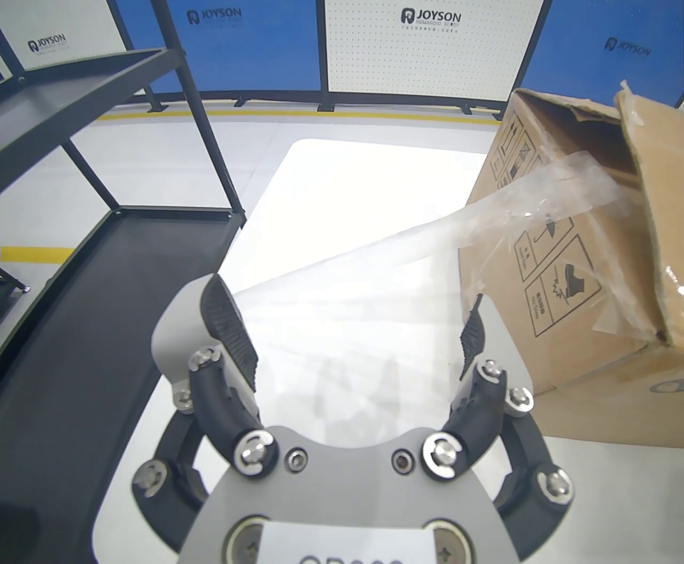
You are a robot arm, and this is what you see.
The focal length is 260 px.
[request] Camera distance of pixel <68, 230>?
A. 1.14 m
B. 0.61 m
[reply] A. 1.14 m
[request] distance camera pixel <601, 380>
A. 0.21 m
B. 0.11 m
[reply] B. 0.11 m
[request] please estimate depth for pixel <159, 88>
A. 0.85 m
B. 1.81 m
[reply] B. 1.81 m
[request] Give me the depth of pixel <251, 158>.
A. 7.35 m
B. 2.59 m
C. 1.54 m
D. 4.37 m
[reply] C. 1.54 m
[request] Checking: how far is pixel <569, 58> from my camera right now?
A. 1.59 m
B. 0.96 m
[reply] A. 1.59 m
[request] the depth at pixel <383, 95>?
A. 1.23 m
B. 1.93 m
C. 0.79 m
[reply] B. 1.93 m
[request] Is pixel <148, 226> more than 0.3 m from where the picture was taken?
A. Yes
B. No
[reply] A. Yes
